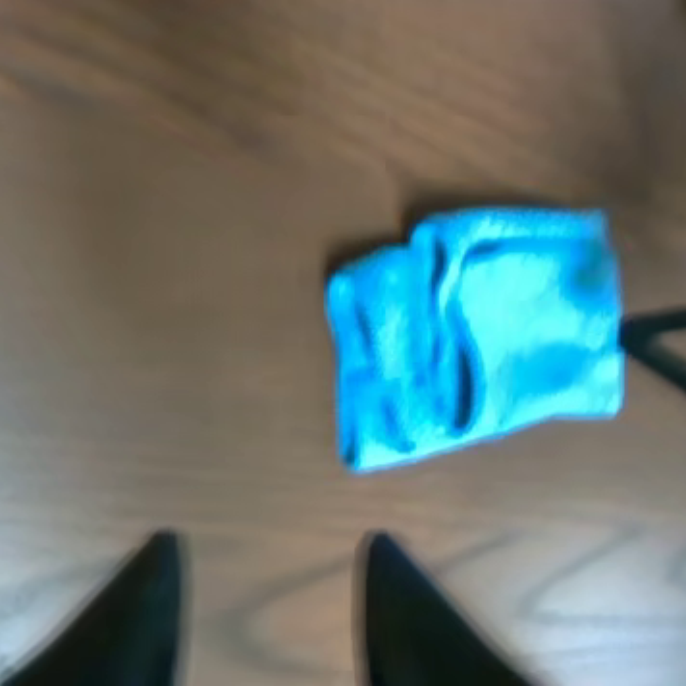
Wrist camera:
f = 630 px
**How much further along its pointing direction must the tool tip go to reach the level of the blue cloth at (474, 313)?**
20.2 cm

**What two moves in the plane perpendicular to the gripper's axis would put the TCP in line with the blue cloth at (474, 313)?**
Right by 9.9 cm / down by 4.7 cm

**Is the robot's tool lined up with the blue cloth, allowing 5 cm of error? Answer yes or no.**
No

